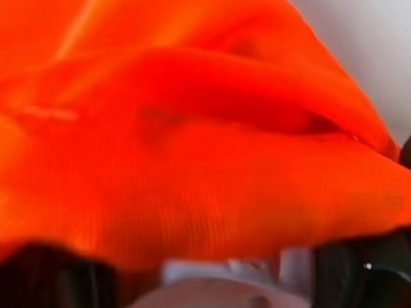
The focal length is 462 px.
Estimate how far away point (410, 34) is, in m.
0.156
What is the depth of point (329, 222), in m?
0.059
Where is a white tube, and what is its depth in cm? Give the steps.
Location: (217, 298)
Endpoints: (128, 306), (313, 286)
Size in pixels = sqrt((313 - 128)^2 + (306 - 286)^2) = 186 px
Real size ≈ 2.9 cm
Distance from the camera = focal length * real size / size in pixels = 462 * 2.9 / 186 = 7.2 cm
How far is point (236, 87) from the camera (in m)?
0.072
